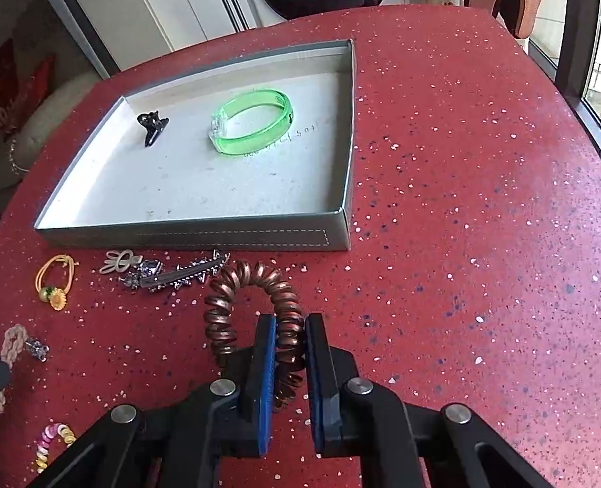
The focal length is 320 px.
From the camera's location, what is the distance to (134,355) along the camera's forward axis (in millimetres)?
181

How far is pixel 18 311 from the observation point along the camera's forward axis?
23.7cm

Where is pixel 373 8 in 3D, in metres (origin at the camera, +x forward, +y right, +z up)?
(0.381, 0.113, 0.351)

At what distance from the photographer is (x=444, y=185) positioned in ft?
0.632

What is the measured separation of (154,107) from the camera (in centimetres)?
35.0

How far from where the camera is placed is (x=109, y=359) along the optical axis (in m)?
0.184

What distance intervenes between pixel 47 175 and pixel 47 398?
0.357 meters

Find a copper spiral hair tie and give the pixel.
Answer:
(252, 286)

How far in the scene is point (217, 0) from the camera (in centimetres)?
102.0

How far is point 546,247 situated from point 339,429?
0.167m

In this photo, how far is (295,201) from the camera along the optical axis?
211 mm

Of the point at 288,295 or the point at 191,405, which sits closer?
the point at 191,405

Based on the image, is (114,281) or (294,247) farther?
(114,281)

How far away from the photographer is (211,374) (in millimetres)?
165

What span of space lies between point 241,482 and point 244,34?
55.1 cm

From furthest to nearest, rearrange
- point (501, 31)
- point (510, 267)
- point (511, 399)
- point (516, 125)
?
point (501, 31) > point (516, 125) > point (510, 267) > point (511, 399)

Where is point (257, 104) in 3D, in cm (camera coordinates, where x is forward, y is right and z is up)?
(28.3, -4.0, 13.2)

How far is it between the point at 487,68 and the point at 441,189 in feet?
0.601
